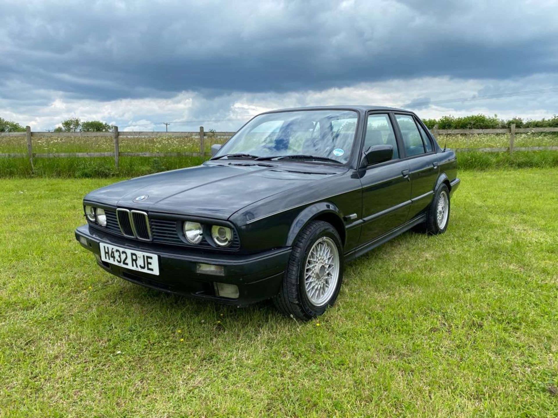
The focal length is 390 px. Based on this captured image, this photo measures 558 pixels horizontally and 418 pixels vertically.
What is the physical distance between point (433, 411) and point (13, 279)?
3.45m

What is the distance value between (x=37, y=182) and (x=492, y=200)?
9.83m

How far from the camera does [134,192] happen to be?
2652 millimetres

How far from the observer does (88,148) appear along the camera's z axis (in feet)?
36.0

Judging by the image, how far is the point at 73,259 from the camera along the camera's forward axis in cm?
390

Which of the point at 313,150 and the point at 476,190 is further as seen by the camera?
the point at 476,190

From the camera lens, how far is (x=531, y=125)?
33.9 metres

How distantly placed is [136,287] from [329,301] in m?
1.64

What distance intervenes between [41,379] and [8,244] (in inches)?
113

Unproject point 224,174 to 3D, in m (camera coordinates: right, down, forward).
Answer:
(-0.41, -0.26, 2.94)

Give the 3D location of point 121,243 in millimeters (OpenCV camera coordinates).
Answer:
(-1040, 227, 2568)

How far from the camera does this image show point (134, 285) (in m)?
3.36

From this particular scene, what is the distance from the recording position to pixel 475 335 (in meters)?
2.46

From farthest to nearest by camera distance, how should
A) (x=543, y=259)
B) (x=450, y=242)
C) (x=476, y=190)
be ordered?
1. (x=476, y=190)
2. (x=450, y=242)
3. (x=543, y=259)

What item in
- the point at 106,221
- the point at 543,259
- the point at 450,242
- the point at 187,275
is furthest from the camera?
the point at 450,242

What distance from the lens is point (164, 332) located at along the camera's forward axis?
101 inches

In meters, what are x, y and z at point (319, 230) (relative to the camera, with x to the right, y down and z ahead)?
(0.27, 0.14, 2.60)

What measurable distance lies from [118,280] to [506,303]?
3.14 meters

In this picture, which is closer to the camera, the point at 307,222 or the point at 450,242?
the point at 307,222

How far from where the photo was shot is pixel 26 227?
511cm

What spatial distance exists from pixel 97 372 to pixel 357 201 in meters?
2.08

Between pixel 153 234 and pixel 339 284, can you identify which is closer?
pixel 153 234

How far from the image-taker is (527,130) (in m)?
12.9
